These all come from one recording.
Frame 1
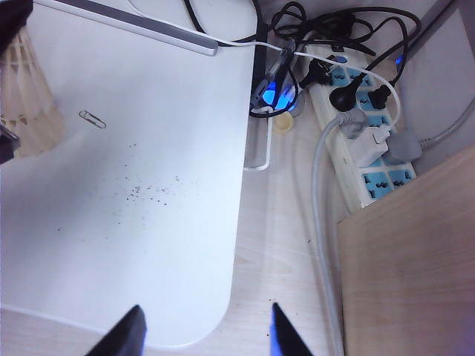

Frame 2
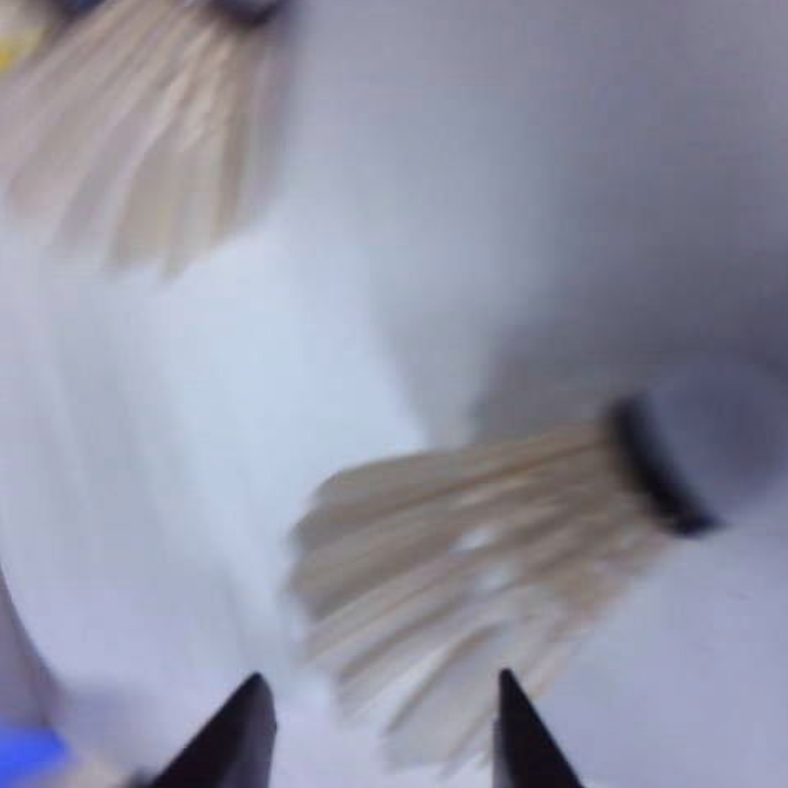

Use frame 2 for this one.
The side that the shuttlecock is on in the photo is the left.
